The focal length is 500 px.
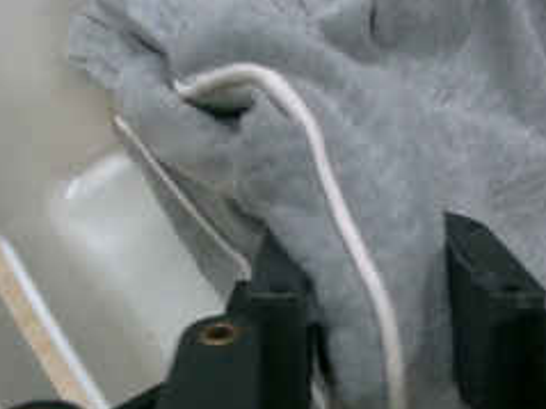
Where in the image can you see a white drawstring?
(334, 211)

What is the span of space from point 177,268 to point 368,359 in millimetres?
122

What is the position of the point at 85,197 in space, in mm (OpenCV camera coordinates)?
(-74, -3, 209)

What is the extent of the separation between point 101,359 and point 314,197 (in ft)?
0.42

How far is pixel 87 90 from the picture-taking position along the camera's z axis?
0.20 metres

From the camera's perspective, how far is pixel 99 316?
0.608ft

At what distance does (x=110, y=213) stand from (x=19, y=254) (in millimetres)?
34

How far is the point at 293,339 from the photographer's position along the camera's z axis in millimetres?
74

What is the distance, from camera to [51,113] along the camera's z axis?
19.3 cm

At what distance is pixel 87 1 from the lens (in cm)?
17.8

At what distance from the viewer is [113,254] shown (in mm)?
196

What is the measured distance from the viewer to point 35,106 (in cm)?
18.8

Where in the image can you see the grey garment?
[387, 149]

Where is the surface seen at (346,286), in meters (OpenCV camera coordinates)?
(0.012, 0.014, 0.081)

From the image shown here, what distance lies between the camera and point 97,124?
20.9 cm

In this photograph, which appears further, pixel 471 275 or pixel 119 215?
pixel 119 215

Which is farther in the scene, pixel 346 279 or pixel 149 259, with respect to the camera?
pixel 149 259
